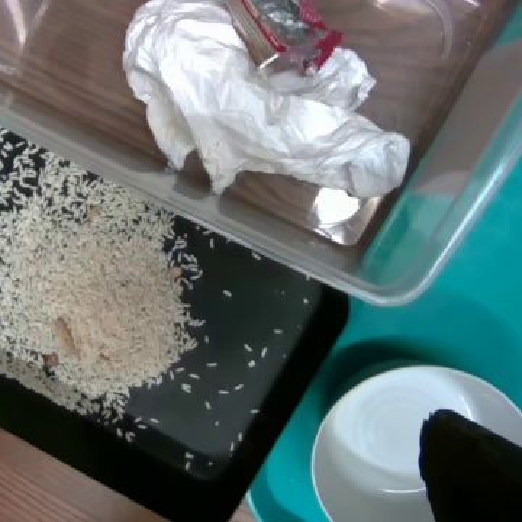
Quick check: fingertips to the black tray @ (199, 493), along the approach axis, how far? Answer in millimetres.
About 150 millimetres.

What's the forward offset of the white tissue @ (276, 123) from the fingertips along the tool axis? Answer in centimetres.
About 17.7 centimetres.

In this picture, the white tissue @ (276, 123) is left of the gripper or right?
Right.

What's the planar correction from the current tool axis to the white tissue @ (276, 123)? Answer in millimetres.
39 millimetres to the right, 30 millimetres up.

